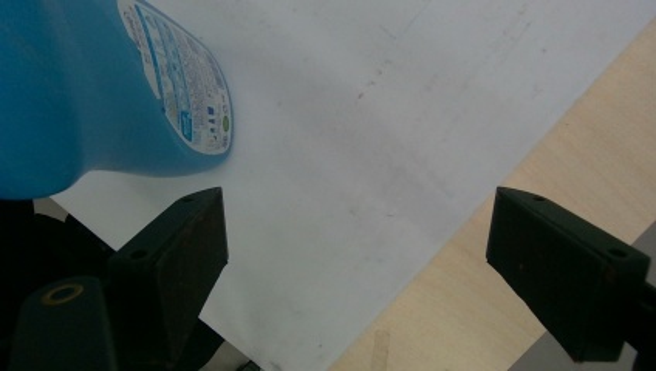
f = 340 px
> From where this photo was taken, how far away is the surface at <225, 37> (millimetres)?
I'd estimate 234mm.
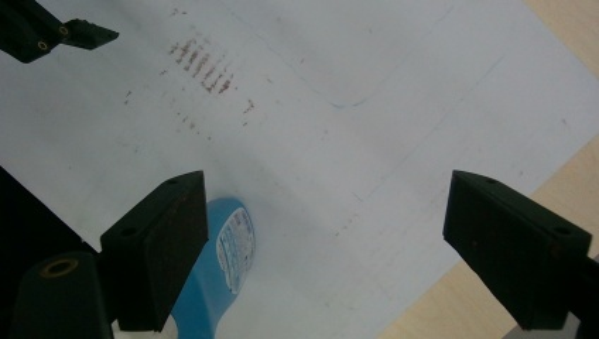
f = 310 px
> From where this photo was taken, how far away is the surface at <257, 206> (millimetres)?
I'd estimate 336mm.
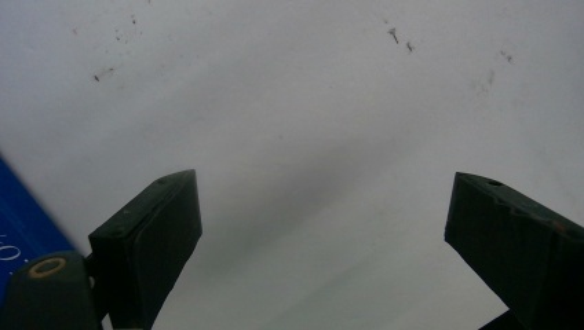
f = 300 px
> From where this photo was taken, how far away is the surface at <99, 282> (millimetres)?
I'd estimate 62mm.
